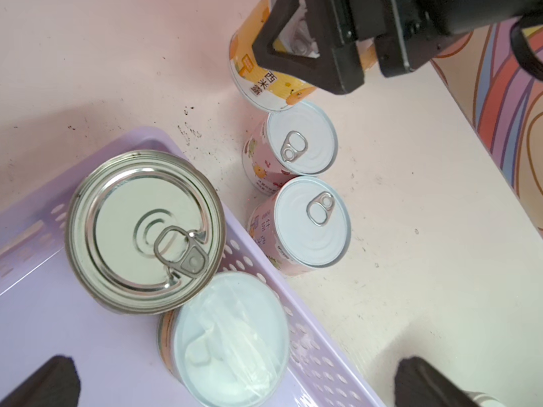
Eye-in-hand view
Would a move to the left bring the gripper in line with the point @ (x=145, y=230)?
Yes.

Find the depth of the pale-lidded can @ (x=230, y=340). I need it in metres.
0.203 metres.

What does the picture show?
It shows a black gripper at a yellow-labelled can, with other cans on a pale surface and in a light purple basket.

How far ahead of your fingertips is the point @ (x=145, y=230), counting only the way the gripper faces (metres)?
0.092 metres.

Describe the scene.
A black gripper is at a yellow-labelled can above a pale surface, next to two small pink cans with pull-tab lids. A light purple plastic basket holds a silver-topped can and another can with a whitish lid. A colourful striped pattern shows in the upper right corner.

